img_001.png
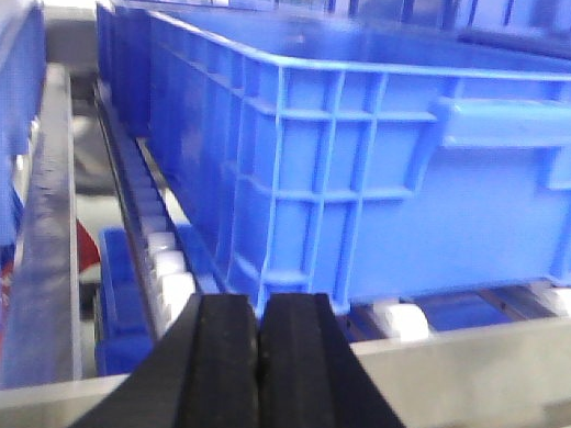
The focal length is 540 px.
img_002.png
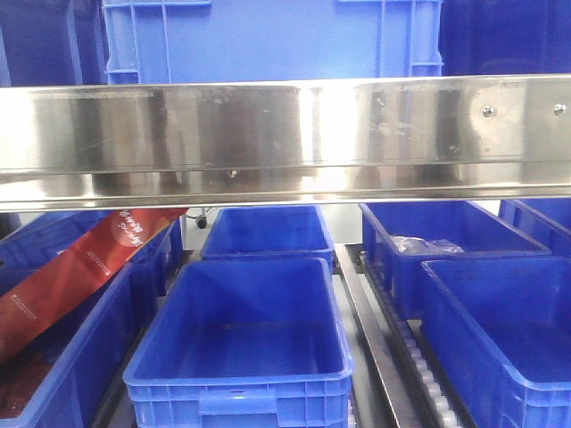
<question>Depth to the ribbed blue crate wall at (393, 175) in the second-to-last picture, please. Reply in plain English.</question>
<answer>The camera is separated from the ribbed blue crate wall at (393, 175) in the second-to-last picture by 33.7 cm.</answer>
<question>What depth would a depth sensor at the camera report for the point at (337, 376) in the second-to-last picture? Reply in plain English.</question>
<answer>The distance between the lens and the point at (337, 376) in the second-to-last picture is 8.5 cm.</answer>
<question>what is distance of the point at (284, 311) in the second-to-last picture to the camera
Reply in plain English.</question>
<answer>Relative to the camera, the point at (284, 311) in the second-to-last picture sits at a depth of 10.4 cm.</answer>
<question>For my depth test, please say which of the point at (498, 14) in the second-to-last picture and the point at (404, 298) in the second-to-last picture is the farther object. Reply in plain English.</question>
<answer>As for the point at (498, 14) in the second-to-last picture and the point at (404, 298) in the second-to-last picture, the farther away is the point at (498, 14) in the second-to-last picture.</answer>
